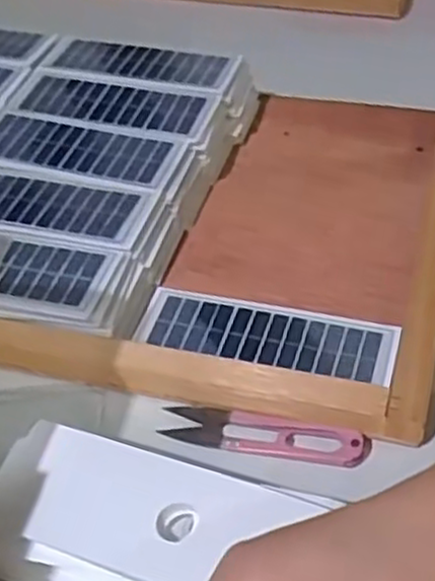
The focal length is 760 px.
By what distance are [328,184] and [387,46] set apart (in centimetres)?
25.0

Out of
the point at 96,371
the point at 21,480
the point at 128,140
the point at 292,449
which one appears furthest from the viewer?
the point at 128,140

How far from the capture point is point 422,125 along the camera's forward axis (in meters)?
0.553

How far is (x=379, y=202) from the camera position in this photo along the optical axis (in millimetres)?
497

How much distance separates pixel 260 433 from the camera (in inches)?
15.07

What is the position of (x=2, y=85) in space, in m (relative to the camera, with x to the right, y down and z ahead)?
(-0.151, -0.145, 0.553)

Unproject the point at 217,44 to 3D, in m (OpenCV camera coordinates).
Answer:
(0.001, -0.252, 0.780)

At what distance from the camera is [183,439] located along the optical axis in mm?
384

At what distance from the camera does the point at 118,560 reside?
299mm

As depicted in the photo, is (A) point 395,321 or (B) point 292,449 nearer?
(B) point 292,449

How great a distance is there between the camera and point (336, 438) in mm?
373

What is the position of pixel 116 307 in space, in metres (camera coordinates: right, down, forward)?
(-0.055, 0.009, 0.421)

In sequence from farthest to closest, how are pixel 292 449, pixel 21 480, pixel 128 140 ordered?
pixel 128 140, pixel 292 449, pixel 21 480

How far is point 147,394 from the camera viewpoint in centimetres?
40.7

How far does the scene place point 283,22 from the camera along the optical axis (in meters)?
0.727

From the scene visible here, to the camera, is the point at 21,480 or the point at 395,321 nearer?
the point at 21,480

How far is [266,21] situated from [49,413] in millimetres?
480

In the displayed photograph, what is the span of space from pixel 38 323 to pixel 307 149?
0.783 ft

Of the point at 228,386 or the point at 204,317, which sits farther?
the point at 204,317

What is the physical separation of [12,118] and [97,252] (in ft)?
0.497

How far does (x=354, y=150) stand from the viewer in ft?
1.760

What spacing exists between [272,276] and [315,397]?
108 millimetres

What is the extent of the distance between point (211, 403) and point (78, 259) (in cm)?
11.5
